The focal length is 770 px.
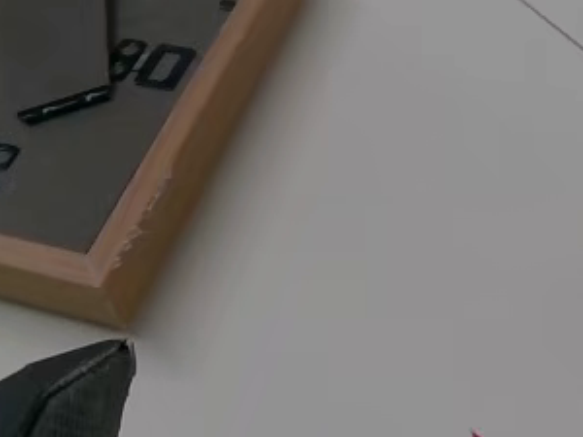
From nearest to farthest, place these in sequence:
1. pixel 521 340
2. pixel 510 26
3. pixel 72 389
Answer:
1. pixel 72 389
2. pixel 521 340
3. pixel 510 26

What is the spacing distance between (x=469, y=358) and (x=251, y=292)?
0.059 meters

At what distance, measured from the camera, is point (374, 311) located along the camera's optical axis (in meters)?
0.191

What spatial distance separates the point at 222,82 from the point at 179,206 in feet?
0.135

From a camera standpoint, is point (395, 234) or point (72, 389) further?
point (395, 234)

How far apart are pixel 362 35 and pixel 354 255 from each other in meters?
0.089

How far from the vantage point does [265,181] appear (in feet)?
0.737

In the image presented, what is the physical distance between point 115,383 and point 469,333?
0.108 metres

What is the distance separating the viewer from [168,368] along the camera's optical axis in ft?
0.632

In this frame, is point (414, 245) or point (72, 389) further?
point (414, 245)

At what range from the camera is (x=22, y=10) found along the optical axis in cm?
26.2

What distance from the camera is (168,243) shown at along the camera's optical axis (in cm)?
21.3

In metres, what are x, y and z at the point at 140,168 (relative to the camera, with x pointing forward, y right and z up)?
(0.209, -0.040, 0.013)

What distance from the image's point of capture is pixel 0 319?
0.212m

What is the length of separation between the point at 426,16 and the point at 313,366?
13.4cm

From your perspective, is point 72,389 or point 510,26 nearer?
point 72,389

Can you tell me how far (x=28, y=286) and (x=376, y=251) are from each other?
9.1 cm

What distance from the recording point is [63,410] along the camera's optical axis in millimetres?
77

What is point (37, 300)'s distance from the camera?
8.03 inches

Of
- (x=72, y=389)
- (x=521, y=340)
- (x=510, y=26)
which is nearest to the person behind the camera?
(x=72, y=389)

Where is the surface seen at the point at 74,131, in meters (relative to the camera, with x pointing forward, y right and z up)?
(0.224, -0.062, 0.025)

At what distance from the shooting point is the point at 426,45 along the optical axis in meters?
0.252

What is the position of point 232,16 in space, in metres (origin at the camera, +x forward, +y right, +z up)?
(0.245, -0.018, 0.062)
